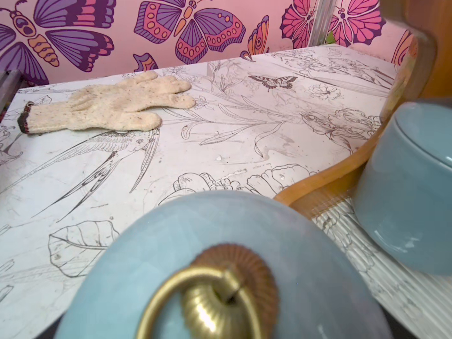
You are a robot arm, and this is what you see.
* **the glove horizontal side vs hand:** Left.
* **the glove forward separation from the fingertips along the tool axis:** 21 cm.
